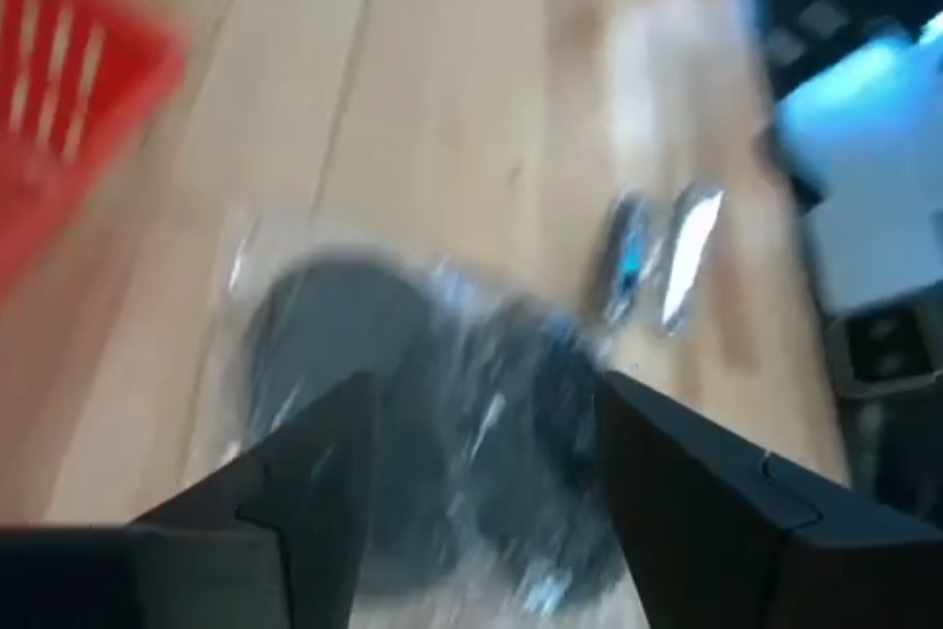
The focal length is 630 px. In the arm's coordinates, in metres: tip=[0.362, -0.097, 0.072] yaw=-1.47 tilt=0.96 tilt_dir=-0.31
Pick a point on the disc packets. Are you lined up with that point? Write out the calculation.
Disc packets: pixel (395, 413)
Spot straight below the gripper: (330, 480)
Offset right in the image: about 0.018 m
Offset up in the image: about 0.021 m
Image right, in the arm's axes = (cos(yaw), sin(yaw)) = (cos(-1.47), sin(-1.47)) = (0.101, -0.995)
Image up, in the arm's axes = (-sin(yaw), cos(yaw)) = (0.995, 0.101)
Move = offset right * image right + offset up * image up = 0.018 * (0.101, -0.995) + 0.021 * (0.995, 0.101) = (0.023, -0.016) m
New position = tip + move = (0.362, -0.097) + (0.023, -0.016) = (0.385, -0.113) m
Length of the move = sqrt(0.023^2 + (-0.016)^2) = 0.028 m
Lined up (within 0.02 m)? 0.028 >= 0.02, so no
